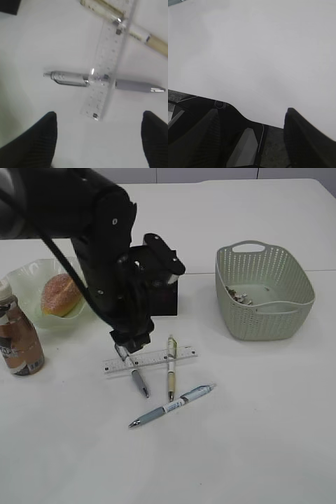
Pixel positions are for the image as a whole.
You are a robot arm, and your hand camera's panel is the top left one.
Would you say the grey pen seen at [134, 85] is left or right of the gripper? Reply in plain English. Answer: To center on the grey pen seen at [134, 85], the arm must translate right.
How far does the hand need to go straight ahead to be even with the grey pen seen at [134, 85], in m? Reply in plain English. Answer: The gripper's remaining advance to be level with the grey pen seen at [134, 85] is 0.080 m.
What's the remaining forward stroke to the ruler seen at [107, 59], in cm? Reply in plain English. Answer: In the pointing direction, the distance still to close between the jaws and the ruler seen at [107, 59] is 10.0 cm.
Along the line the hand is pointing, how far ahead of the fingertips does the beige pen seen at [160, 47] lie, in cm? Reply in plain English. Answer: The beige pen seen at [160, 47] lies ahead of the gripper tips, along the gripper axis, by 8.1 cm.
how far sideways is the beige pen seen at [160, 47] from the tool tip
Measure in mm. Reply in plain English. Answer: The arm's lateral step to align the jaws with the beige pen seen at [160, 47] is 66 mm right.
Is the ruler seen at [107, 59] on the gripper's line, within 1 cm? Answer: no
